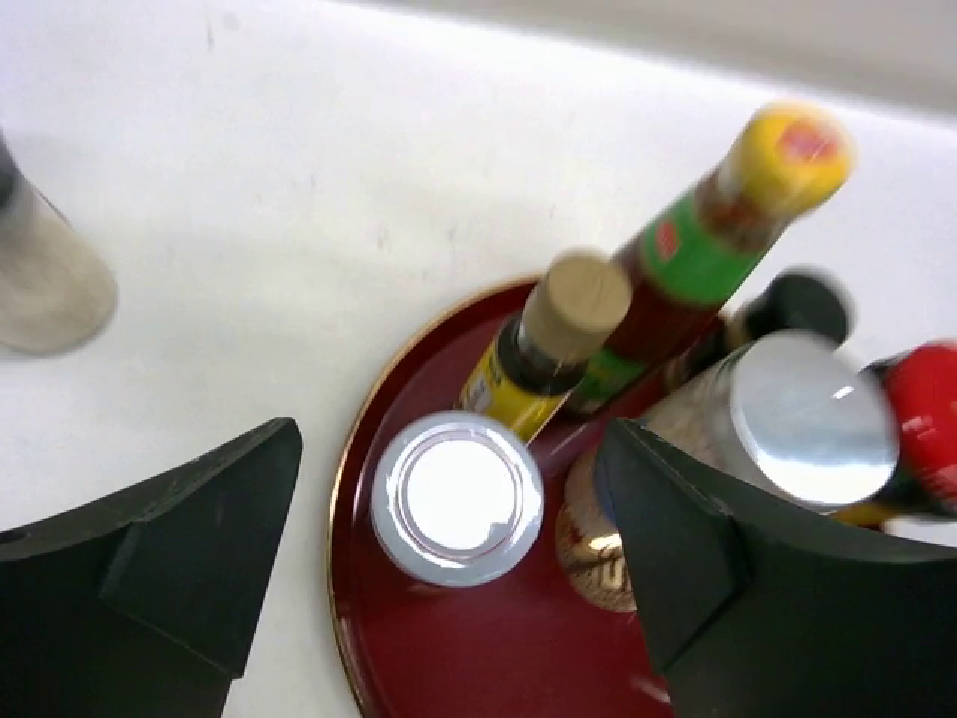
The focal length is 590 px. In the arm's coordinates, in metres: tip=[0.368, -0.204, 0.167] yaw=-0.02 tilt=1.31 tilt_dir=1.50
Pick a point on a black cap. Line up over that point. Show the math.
Black cap: at (799, 299)
Spot straight below the gripper: (416, 485)
Gap right in the picture ~ 0.165 m
Gap up in the picture ~ 0.087 m
Picture right, in the arm's axes = (cos(yaw), sin(yaw)) = (cos(-0.02), sin(-0.02)) = (1.000, -0.020)
Picture up, in the arm's axes = (-sin(yaw), cos(yaw)) = (0.020, 1.000)
Move = gap right * picture right + gap up * picture up = 0.165 * (1.000, -0.020) + 0.087 * (0.020, 1.000) = (0.167, 0.084) m
Goal = tip + move = (0.368, -0.204) + (0.167, 0.084) = (0.535, -0.120) m
Length of the move = sqrt(0.167**2 + 0.084**2) = 0.187 m
Lined up before the move (within 0.02 m)? 0.187 >= 0.02, so no
